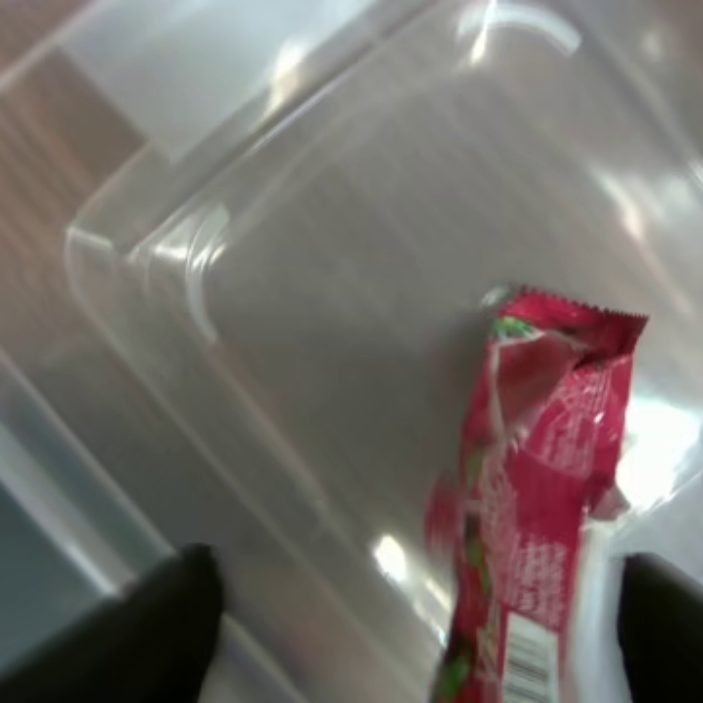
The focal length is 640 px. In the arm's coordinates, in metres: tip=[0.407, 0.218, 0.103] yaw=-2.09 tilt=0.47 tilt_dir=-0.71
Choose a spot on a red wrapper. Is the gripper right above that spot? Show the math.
Red wrapper: at (543, 422)
Where the gripper would land: (384, 461)
Error right in the picture ~ 0.034 m
Error up in the picture ~ 0.018 m
Picture right, in the arm's axes = (cos(yaw), sin(yaw)) = (cos(-2.09), sin(-2.09)) = (-0.496, -0.868)
Picture up, in the arm's axes = (-sin(yaw), cos(yaw)) = (0.868, -0.496)
Move = error right * picture right + error up * picture up = 0.034 * (-0.496, -0.868) + 0.018 * (0.868, -0.496) = (-0.001, -0.038) m
Goal = tip + move = (0.407, 0.218) + (-0.001, -0.038) = (0.406, 0.180) m
Distance to move = sqrt((-0.001)**2 + (-0.038)**2) = 0.038 m
Lined up (within 0.02 m)? 0.038 >= 0.02, so no
